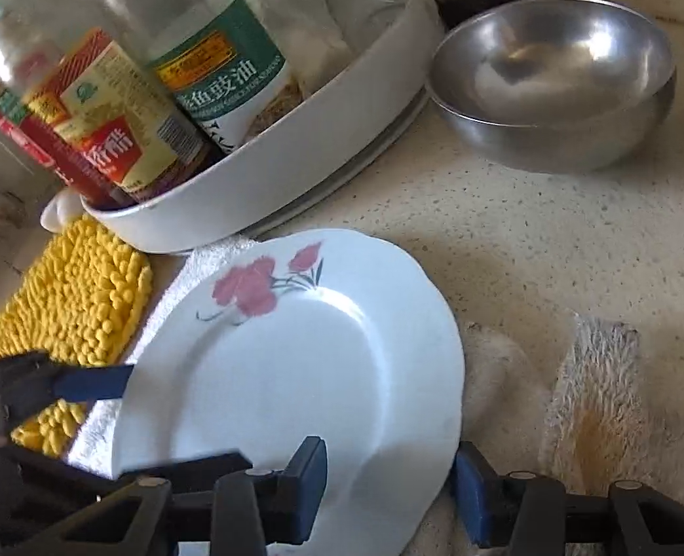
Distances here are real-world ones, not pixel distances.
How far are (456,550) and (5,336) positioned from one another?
1.391ft

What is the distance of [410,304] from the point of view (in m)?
0.162

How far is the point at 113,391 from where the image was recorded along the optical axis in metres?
0.210

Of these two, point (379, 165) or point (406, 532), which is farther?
point (379, 165)

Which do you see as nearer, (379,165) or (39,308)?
(379,165)

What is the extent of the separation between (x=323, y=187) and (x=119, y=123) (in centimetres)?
11.7

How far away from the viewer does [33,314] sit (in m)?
0.363

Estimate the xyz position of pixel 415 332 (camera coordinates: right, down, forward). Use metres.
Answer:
(0.024, 0.017, 0.155)

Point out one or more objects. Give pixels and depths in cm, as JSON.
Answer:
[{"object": "yellow chenille cloth", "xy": [71, 302], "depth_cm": 33.7}, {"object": "white oval dish", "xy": [314, 144], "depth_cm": 24.3}, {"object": "speckled counter", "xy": [544, 222], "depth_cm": 19.8}, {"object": "brownish towel", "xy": [597, 392], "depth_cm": 13.1}]

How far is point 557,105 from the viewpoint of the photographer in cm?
19.9

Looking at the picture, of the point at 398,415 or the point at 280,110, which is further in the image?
the point at 280,110

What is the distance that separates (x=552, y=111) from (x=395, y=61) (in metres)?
0.091

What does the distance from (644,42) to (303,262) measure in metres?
0.183

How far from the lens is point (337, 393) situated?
0.537ft

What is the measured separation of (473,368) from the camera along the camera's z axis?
151mm

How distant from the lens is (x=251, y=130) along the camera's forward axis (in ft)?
0.796

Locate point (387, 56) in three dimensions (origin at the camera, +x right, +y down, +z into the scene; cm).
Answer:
(2.2, -11.8, 24.0)

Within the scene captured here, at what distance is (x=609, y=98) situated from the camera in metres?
0.183
